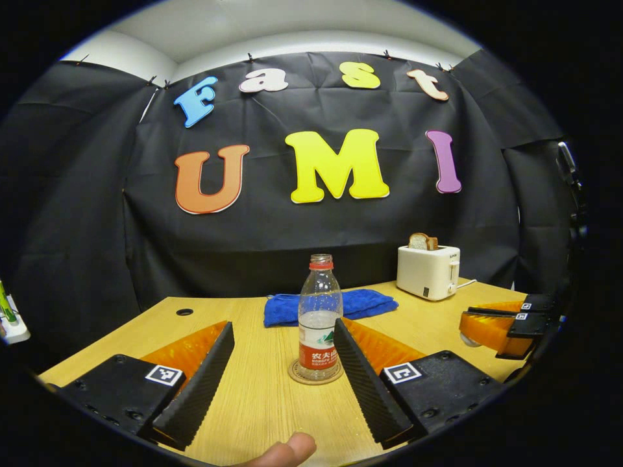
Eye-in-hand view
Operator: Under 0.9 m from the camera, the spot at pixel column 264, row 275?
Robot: yes
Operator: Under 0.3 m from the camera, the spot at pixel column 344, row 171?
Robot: no
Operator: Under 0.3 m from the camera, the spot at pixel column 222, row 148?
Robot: no
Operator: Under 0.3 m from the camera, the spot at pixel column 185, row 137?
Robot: no
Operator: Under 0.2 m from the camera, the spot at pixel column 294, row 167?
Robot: no
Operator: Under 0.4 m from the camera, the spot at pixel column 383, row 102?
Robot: no
